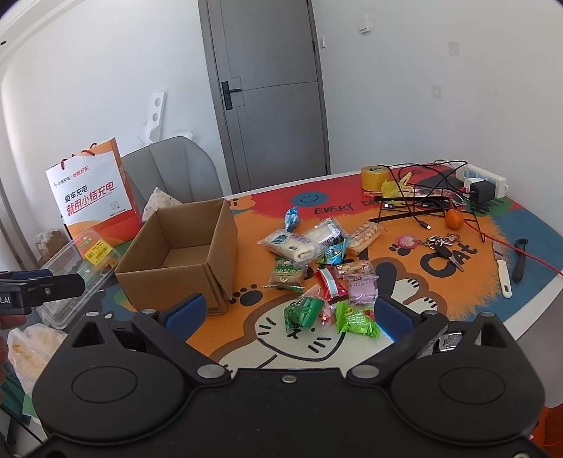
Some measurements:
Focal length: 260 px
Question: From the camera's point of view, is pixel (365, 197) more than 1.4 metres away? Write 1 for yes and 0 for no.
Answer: 0

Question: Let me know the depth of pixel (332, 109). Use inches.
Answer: Pixel (332, 109) sits about 73.3 inches away.

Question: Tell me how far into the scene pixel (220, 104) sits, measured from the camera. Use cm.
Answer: Somewhere near 183.7 centimetres.

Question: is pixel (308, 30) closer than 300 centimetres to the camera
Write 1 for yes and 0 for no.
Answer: 1

